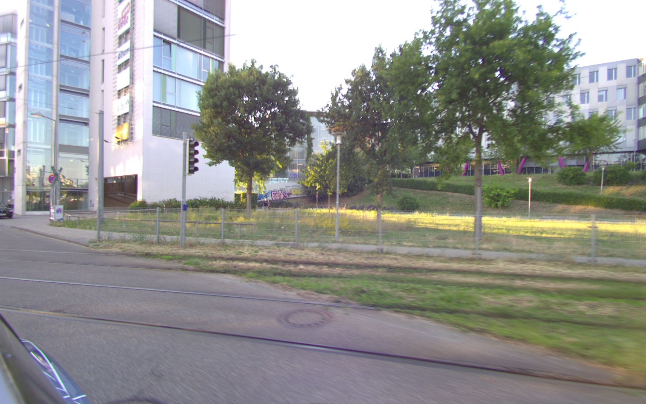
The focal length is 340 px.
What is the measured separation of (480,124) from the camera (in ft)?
46.5

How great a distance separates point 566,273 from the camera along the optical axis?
7.12m

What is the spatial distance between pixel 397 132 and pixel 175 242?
1053cm

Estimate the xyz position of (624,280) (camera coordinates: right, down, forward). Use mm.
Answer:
(5750, 1449, 6287)

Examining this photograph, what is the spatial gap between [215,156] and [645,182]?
5070 cm

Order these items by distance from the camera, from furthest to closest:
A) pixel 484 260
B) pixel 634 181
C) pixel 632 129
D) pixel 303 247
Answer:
pixel 634 181 > pixel 632 129 > pixel 303 247 > pixel 484 260

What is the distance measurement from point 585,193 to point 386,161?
34.5m

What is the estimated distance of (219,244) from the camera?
1102 cm

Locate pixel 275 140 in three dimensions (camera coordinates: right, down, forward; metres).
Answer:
(-2.86, -3.94, 22.55)

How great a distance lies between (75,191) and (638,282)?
45.2 meters

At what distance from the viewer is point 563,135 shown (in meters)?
12.7

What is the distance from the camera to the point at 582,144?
12.9 m

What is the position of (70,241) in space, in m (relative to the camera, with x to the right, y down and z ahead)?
(-9.49, 1.52, 12.84)

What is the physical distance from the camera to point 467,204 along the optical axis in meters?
47.4

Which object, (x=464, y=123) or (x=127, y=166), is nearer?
(x=464, y=123)

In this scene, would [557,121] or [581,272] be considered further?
[557,121]

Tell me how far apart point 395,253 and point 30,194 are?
134ft

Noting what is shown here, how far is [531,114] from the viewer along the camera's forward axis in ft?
42.8

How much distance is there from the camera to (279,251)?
9.78 metres

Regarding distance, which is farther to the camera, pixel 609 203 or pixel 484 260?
pixel 609 203

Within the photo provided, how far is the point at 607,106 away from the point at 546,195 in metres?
34.8

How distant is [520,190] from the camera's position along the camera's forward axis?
44.6 m

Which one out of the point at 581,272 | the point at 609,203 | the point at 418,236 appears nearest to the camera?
the point at 581,272
